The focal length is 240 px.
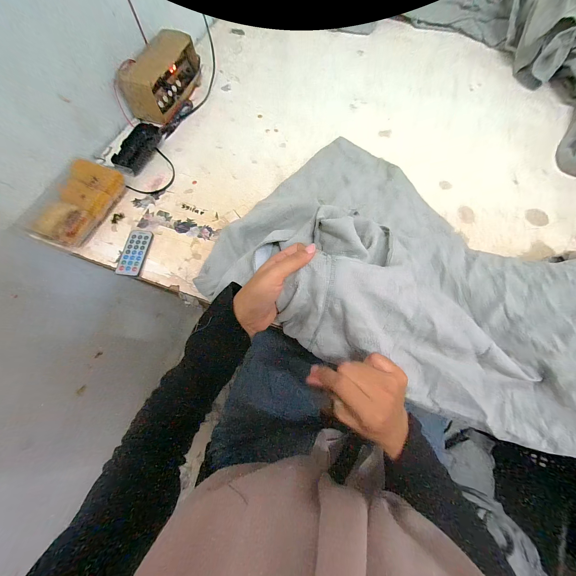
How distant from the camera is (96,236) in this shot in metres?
0.410

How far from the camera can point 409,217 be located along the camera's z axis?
416 millimetres

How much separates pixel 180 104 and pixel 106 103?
13.5 cm

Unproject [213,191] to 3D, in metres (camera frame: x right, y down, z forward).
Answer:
(-0.137, -0.178, 0.449)

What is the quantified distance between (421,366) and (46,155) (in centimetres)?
67.0

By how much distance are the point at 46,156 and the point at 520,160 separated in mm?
852

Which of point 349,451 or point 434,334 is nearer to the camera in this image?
point 434,334

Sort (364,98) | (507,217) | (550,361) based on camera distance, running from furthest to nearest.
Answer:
(364,98) > (507,217) > (550,361)

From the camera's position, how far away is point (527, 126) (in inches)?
19.38

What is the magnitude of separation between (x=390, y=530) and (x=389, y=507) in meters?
0.048

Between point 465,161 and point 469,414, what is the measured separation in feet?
1.471

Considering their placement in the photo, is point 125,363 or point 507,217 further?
point 125,363

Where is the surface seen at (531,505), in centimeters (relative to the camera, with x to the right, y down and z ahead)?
(70.4, 63.0, 70.2)

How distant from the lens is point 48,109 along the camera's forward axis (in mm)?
389

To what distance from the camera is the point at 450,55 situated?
56.4 centimetres

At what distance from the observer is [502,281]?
342 millimetres

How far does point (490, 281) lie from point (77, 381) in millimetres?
906

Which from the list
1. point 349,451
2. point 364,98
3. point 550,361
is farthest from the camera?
point 364,98

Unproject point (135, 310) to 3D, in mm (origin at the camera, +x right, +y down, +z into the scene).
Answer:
(-465, 70, 740)

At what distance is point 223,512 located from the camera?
18.8cm

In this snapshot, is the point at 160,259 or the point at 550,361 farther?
the point at 160,259

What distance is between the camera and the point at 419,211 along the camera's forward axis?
427 millimetres

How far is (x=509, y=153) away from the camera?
47.1cm
